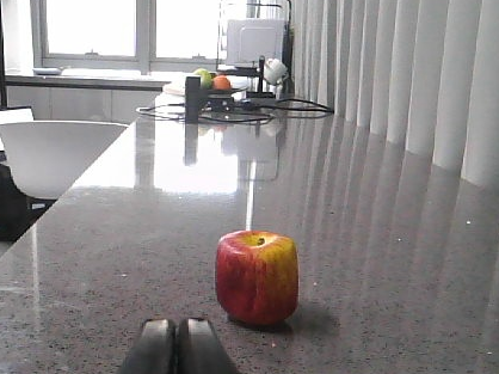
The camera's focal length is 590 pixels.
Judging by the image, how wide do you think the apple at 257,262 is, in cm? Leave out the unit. 6.1
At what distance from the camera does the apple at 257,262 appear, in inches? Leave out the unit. 17.0
